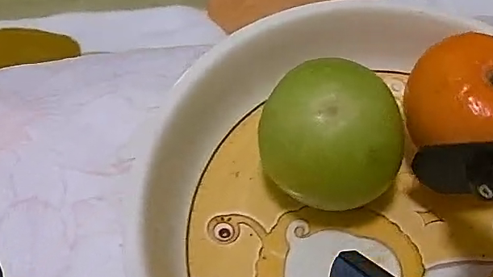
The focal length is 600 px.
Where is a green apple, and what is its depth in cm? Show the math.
Position in the image: (330, 136)
Opposite edges: (331, 58), (331, 210)
Apparent span = 210 - 58 = 152 px
Actual span: about 5.2 cm
Depth = focal length * actual span / apparent span = 600 * 5.2 / 152 = 20.5 cm
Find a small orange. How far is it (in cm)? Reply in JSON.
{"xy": [474, 88], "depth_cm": 19.4}
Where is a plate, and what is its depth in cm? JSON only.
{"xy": [227, 263], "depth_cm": 20.6}
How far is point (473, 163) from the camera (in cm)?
17.3
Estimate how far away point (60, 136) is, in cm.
24.9
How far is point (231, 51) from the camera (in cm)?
22.7
